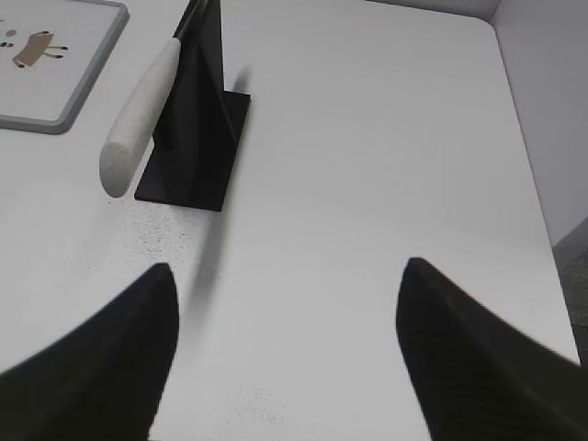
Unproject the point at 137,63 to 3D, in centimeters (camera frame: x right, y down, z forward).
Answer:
(-18.0, -15.9, 51.5)

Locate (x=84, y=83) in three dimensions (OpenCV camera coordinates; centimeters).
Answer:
(-22.3, -12.7, 47.9)

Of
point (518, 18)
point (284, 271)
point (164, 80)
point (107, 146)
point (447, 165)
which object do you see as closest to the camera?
point (107, 146)

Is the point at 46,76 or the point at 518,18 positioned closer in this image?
the point at 46,76

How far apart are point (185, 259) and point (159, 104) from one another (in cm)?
14.2

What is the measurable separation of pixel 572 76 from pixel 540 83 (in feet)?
0.184

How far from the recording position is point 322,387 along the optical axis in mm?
331

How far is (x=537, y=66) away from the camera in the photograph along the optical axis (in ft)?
1.630

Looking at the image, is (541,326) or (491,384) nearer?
(491,384)

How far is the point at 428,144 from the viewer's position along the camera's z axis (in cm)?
48.1

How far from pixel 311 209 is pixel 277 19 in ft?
0.969

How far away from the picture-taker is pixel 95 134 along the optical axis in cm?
45.0

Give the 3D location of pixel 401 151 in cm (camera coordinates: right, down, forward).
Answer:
(11.1, -5.5, 47.2)

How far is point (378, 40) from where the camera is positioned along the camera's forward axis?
57.8cm

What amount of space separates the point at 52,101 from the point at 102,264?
7.82 inches

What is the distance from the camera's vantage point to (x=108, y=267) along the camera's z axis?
0.369m

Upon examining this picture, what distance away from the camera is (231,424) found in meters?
0.312

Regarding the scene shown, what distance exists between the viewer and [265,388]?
0.327m

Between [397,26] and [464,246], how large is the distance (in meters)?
0.333

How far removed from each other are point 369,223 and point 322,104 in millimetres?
161

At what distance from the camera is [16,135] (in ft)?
1.443

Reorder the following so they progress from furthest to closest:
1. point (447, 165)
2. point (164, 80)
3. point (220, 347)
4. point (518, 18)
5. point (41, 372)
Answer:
1. point (518, 18)
2. point (447, 165)
3. point (220, 347)
4. point (164, 80)
5. point (41, 372)

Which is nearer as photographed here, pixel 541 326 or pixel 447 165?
pixel 541 326
